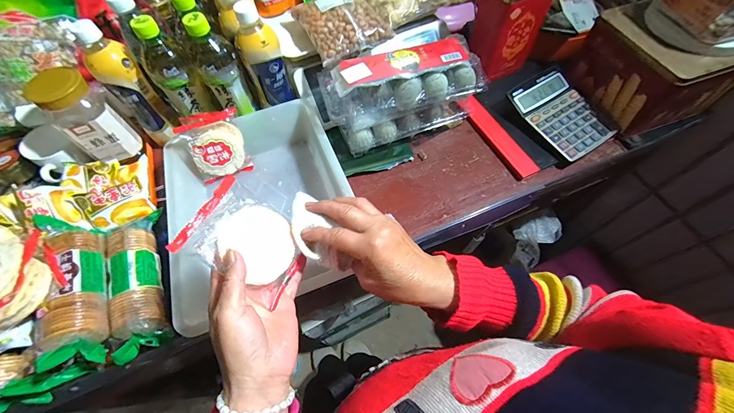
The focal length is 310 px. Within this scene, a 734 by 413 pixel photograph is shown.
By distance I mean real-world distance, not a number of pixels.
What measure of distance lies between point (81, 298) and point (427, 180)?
1.630 ft

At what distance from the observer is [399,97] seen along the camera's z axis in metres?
0.485

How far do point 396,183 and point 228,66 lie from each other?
0.324 metres

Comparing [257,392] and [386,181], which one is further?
[386,181]

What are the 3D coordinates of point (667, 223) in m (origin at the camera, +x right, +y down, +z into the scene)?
(0.704, 0.039, 0.728)

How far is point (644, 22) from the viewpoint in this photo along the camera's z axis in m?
0.505

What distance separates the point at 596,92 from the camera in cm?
57.6

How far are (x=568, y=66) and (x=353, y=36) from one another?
0.443 m

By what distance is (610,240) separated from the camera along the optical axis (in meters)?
0.857

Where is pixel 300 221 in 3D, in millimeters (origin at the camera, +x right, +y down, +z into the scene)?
(-68, 15, 318)

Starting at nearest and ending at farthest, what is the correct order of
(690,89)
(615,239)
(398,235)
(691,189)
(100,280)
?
1. (398,235)
2. (100,280)
3. (690,89)
4. (691,189)
5. (615,239)

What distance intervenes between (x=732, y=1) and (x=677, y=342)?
525 mm

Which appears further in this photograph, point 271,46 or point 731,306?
point 731,306

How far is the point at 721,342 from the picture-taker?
0.192 meters

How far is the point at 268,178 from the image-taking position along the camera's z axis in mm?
542

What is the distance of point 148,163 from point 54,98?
0.145 meters

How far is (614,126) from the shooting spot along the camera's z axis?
21.79 inches

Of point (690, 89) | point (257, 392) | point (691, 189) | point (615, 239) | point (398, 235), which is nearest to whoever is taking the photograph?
point (257, 392)

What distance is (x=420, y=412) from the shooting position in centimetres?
23.2

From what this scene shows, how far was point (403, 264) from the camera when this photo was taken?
0.285m

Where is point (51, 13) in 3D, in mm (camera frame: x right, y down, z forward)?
(-551, -337, 544)

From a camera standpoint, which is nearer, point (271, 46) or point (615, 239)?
point (271, 46)

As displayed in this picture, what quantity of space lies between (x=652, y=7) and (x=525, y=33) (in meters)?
0.181
